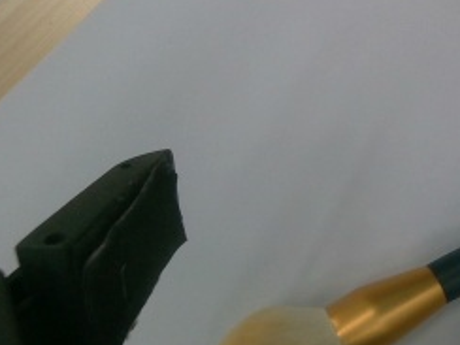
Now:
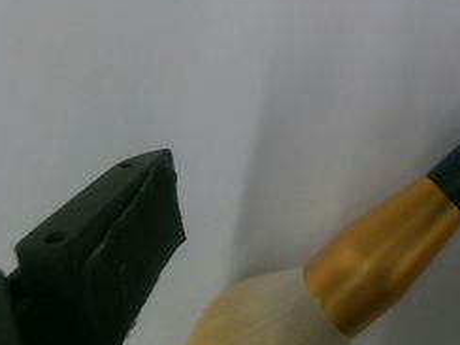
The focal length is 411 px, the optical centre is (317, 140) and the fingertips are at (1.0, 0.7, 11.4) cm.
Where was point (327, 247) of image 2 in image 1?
[345, 298]
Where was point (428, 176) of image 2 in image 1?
[428, 265]
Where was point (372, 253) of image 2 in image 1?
[377, 304]
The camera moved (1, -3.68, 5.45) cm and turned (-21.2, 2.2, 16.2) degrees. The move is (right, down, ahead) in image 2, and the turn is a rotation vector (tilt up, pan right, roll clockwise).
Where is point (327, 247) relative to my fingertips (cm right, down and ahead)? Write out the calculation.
Same point in image 1: (345, 298)
Lens distortion: small
With the camera's turn undone = (345, 298) rotated by (21.2, -2.2, -16.2) degrees = (347, 130)
Parallax in y = 130 - 247 = -117 px
Pixels from centre = 130 - 140 = -10 px
Depth = (focal length * move down - pixels from centre * move ahead) / parallax = (411 * (-3.68) - (-10) * 5.45) / (-117) = (-1512.48 - (-54.5)) / (-117) = -1457.98 / (-117) = 12.5 cm
Right of the camera = (x - centre x) * depth / focal length = (327 - 317) * 12.5 / 411 = 0.3 cm
Down from the camera = (y - centre y) * depth / focal length = (247 - 140) * 12.5 / 411 = 3.3 cm
From the fingertips = (right, down, depth) - fingertips = (0.3, 3.3, 12.5) - (1.0, 0.7, 11.4) = (-0.7, 2.6, 1.1) cm
Between the fingers? no
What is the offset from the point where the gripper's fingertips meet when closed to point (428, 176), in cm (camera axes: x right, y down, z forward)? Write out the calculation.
Same point in image 1: (428, 265)
Lens distortion: small
With the camera's turn undone = (428, 265) rotated by (21.2, -2.2, -16.2) degrees = (417, 79)
Parallax in y = 79 - 176 = -97 px
Pixels from centre = 79 - 140 = -61 px
Depth = (focal length * move down - pixels from centre * move ahead) / parallax = (411 * (-3.68) - (-61) * 5.45) / (-97) = (-1512.48 - (-332.45)) / (-97) = -1180.03 / (-97) = 12.2 cm
Right of the camera = (x - centre x) * depth / focal length = (428 - 317) * 12.2 / 411 = 3.3 cm
Down from the camera = (y - centre y) * depth / focal length = (176 - 140) * 12.2 / 411 = 1.1 cm
From the fingertips = (right, down, depth) - fingertips = (3.3, 1.1, 12.2) - (1.0, 0.7, 11.4) = (2.3, 0.4, 0.8) cm
Between the fingers? maybe
